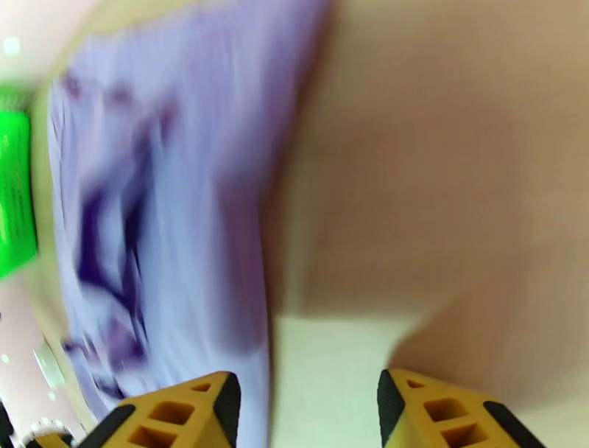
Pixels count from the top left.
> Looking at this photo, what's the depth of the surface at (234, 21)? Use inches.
Approx. 3.6 in
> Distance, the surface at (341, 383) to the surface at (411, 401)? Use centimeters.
Approx. 3.9 cm
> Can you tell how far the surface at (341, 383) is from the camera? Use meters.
Approx. 0.102 m
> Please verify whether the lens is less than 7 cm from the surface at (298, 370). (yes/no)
No
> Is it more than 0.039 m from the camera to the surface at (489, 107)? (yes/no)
Yes
